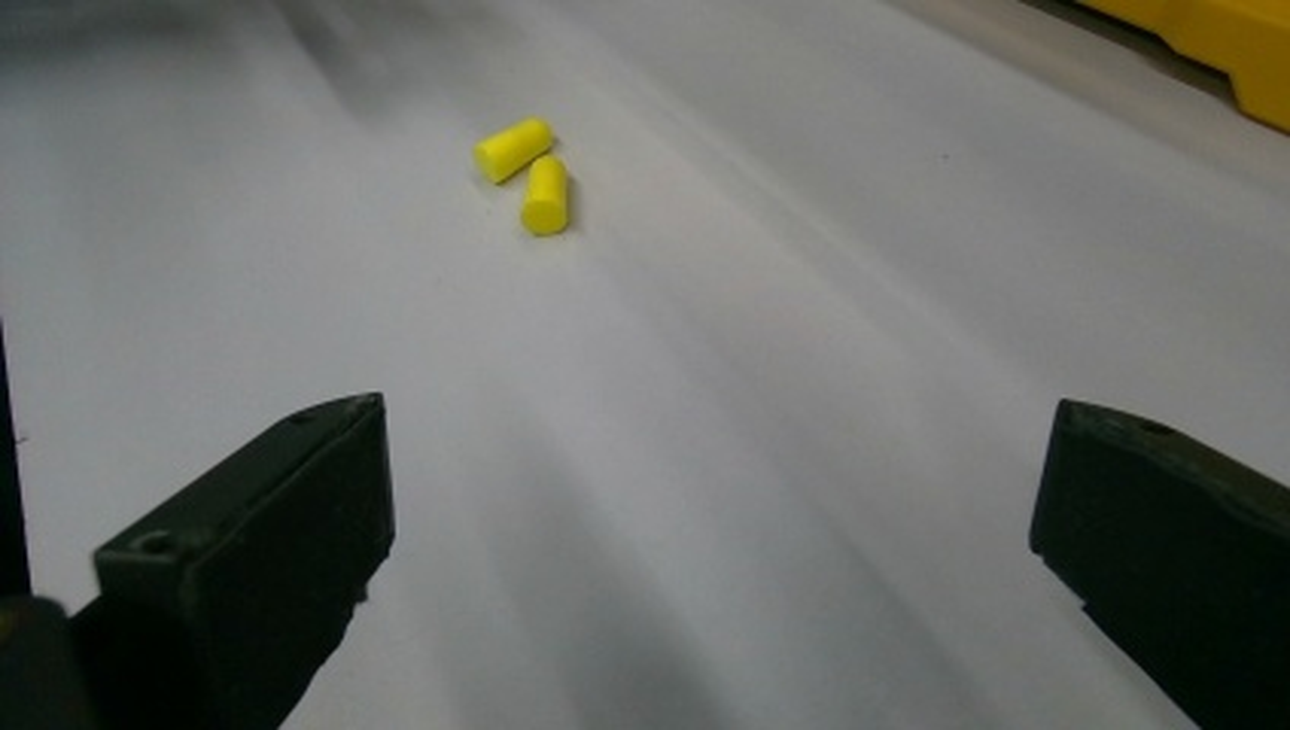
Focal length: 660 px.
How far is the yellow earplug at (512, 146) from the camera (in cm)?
20.1
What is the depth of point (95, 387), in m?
0.173
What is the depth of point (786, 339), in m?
0.157
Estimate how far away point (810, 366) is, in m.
0.152
